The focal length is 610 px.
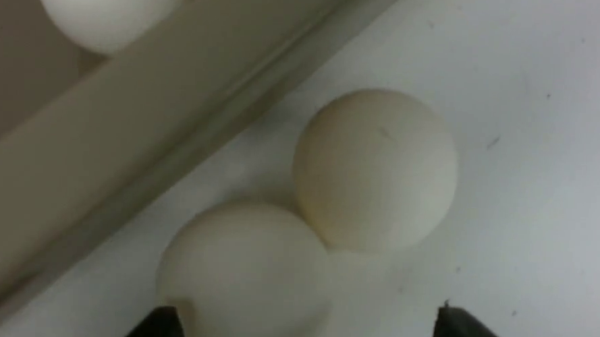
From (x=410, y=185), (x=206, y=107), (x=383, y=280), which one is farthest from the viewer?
(x=383, y=280)

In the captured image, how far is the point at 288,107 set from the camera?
0.185 m

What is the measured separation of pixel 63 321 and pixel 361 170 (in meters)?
0.086

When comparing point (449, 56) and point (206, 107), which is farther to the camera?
point (449, 56)

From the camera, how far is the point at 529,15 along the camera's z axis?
0.208m

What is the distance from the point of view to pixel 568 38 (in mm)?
205

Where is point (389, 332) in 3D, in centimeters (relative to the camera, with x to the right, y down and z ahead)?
(2.4, 4.4, 16.1)

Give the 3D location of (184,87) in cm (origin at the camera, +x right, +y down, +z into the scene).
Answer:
(-1.5, -1.1, 8.1)

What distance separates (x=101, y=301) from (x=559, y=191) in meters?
0.135

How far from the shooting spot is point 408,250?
0.171m

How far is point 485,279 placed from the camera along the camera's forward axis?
0.556 ft

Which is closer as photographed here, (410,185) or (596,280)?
(410,185)

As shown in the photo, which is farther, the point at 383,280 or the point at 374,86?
the point at 374,86

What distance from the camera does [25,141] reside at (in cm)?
7.8

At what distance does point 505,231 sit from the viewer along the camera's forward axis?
0.577ft

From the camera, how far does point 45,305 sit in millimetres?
157

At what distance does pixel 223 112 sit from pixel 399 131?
0.230 feet

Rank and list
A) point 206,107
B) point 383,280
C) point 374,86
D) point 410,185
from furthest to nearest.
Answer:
point 374,86
point 383,280
point 410,185
point 206,107

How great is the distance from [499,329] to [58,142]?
13.0 centimetres

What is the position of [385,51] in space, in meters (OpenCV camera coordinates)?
(0.027, -0.037, 0.198)

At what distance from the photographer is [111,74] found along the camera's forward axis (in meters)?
0.082
